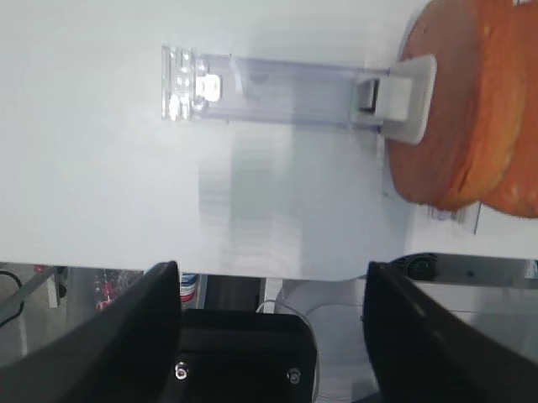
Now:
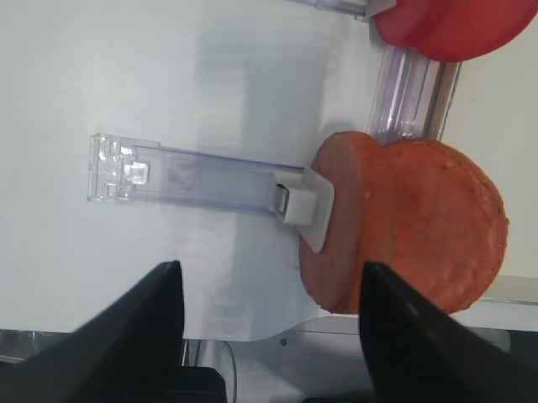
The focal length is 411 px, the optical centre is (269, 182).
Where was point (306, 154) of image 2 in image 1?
[389, 59]
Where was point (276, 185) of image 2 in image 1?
[360, 88]
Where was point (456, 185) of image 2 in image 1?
out of view
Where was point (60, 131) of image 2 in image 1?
[131, 45]
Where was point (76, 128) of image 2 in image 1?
[148, 41]
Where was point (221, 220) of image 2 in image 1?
[299, 139]
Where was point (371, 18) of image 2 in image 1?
out of view
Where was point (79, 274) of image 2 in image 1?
[156, 202]
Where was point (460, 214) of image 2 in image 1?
out of view
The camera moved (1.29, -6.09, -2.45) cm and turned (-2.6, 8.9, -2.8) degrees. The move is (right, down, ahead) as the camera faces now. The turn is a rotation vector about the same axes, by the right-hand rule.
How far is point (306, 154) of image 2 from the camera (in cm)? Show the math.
In image 1: (389, 59)
Lens distortion: small
Corrected for the turn = (389, 59) rotated by (2.6, -8.9, 2.8) degrees = (330, 47)
Shift in y = 47 - 154 = -107 px
Pixels from centre = 47 - 182 = -135 px
Depth = (focal length * move down - pixels from centre * move ahead) / shift = (411 * (-6.09) - (-135) * (-2.45)) / (-107) = (-2502.99 - 330.75) / (-107) = -2833.74 / (-107) = 26.5 cm
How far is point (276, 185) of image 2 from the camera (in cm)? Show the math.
In image 1: (360, 88)
Lens distortion: small
Corrected for the turn = (360, 88) rotated by (2.6, -8.9, 2.8) degrees = (300, 73)
Shift in y = 73 - 185 = -112 px
Pixels from centre = 73 - 182 = -109 px
Depth = (focal length * move down - pixels from centre * move ahead) / shift = (411 * (-6.09) - (-109) * (-2.45)) / (-112) = (-2502.99 - 267.05) / (-112) = -2770.04 / (-112) = 24.7 cm
